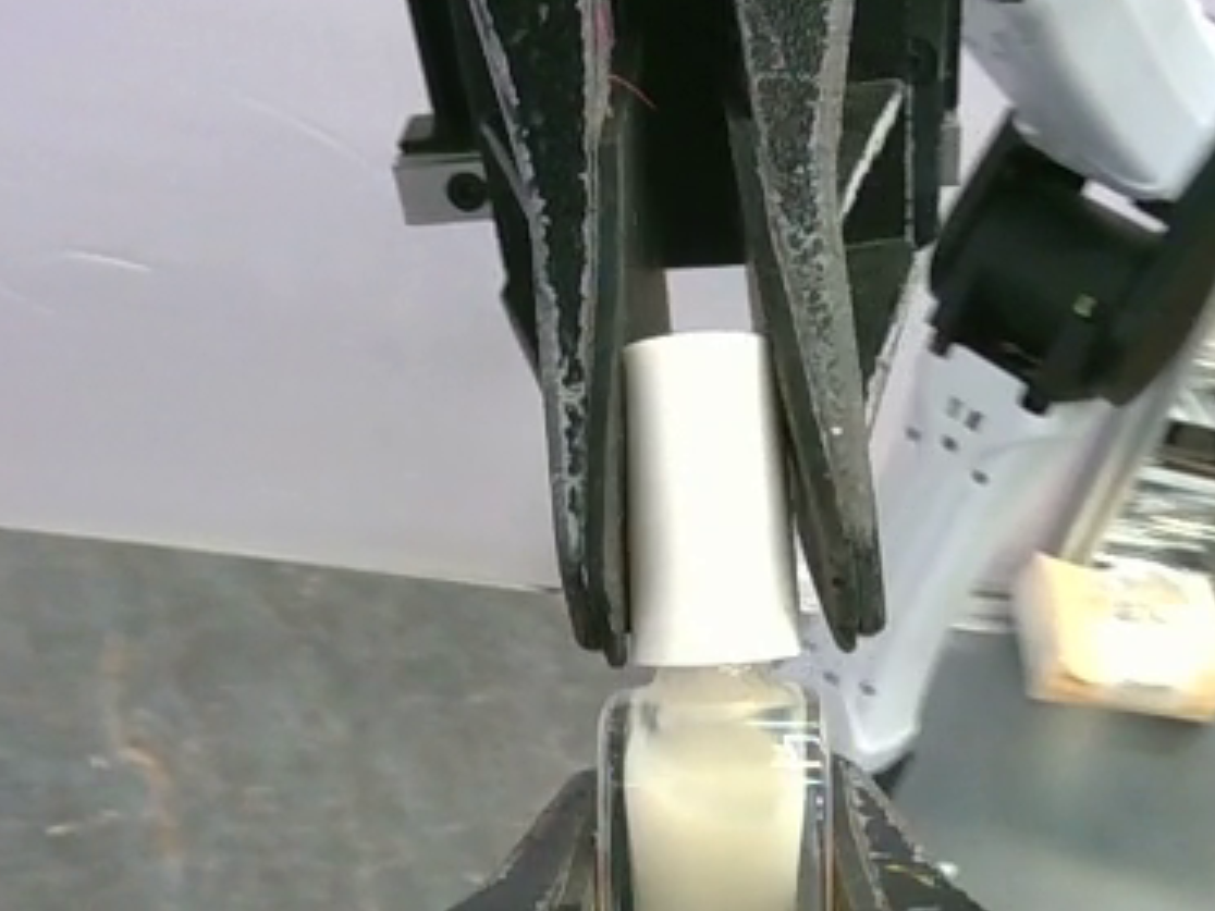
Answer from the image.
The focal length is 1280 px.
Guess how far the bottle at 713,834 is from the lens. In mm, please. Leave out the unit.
102

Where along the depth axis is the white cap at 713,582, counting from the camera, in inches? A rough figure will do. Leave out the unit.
5

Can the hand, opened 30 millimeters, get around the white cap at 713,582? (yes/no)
yes

